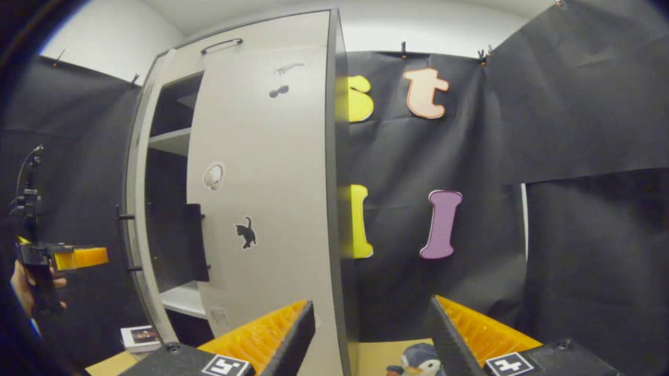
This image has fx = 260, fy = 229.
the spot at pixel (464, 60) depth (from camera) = 910 mm.
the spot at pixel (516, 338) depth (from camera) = 69 mm.
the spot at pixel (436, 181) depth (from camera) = 872 mm.
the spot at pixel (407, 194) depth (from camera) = 888 mm.
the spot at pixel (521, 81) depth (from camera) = 626 mm.
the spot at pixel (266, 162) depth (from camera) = 424 mm.
